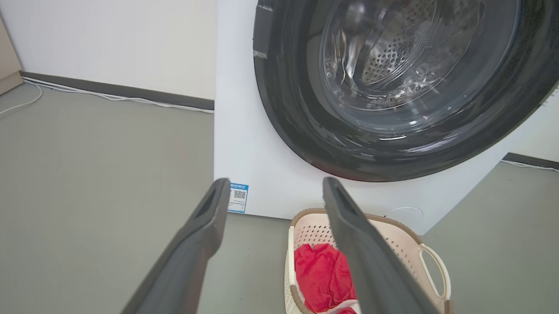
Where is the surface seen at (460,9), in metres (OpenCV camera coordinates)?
(0.289, -0.236, 0.368)

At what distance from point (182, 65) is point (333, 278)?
1060 mm

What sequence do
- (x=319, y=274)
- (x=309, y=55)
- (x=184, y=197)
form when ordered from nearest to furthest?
(x=309, y=55) < (x=319, y=274) < (x=184, y=197)

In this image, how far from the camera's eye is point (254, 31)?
0.366 m

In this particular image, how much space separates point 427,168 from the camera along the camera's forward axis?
0.490m

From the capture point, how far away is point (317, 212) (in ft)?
1.789

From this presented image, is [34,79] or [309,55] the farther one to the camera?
[34,79]

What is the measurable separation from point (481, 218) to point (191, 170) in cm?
109.5

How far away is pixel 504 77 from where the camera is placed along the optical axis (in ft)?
1.272

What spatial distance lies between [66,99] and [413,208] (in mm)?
1430

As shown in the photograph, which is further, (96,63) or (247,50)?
(96,63)

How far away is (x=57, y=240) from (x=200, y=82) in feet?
2.693

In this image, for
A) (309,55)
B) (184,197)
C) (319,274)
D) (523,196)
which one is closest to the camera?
(309,55)

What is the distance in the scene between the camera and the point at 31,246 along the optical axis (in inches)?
20.64

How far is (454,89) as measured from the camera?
1.471 feet

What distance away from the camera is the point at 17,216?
57.5 centimetres

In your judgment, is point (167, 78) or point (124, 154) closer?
point (124, 154)

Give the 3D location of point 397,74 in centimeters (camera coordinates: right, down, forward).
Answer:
(22.4, -15.8, 44.9)

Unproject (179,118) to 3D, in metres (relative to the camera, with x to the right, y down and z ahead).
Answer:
(-0.459, -0.176, 1.075)

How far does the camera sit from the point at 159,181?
76.1 centimetres

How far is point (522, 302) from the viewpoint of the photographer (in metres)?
0.602

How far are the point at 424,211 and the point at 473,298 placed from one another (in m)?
0.273

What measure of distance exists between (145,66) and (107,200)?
0.703 metres
